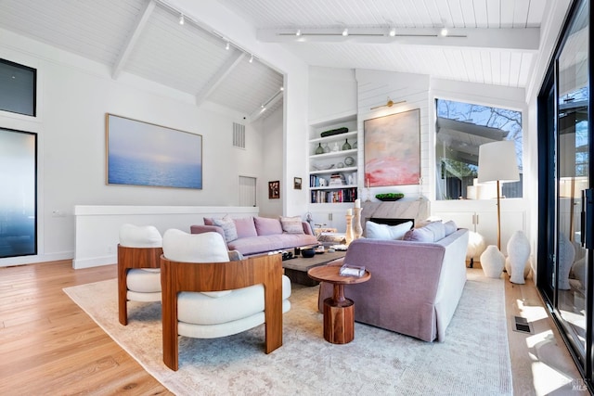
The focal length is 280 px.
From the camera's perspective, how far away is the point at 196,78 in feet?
22.7

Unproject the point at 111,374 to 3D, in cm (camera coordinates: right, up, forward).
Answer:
(-110, -105, 167)

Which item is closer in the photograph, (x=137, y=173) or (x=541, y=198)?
(x=541, y=198)

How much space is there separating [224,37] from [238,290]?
5208 mm

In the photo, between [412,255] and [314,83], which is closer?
[412,255]

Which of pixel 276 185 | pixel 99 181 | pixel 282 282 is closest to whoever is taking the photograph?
pixel 282 282

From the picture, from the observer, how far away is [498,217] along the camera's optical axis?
13.7 ft

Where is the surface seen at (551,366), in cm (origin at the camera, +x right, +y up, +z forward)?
(158, -105, 174)

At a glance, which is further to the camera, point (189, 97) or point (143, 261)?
point (189, 97)

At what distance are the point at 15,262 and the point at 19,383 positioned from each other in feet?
15.2

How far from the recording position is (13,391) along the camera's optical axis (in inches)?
59.6

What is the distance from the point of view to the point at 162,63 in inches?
244

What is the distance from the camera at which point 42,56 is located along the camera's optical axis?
5.10 meters

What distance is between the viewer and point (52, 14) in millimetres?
4719

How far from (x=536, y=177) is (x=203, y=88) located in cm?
706

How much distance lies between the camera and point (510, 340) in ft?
6.82

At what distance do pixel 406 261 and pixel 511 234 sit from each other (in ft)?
12.0

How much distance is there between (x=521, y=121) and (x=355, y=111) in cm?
317

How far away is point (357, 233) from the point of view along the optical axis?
3967mm

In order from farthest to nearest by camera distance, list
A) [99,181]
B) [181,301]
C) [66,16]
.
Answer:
1. [99,181]
2. [66,16]
3. [181,301]

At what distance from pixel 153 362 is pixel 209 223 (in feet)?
9.63

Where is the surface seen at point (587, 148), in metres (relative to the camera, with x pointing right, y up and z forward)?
(1.77, 0.30, 1.71)

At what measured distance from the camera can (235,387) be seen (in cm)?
153
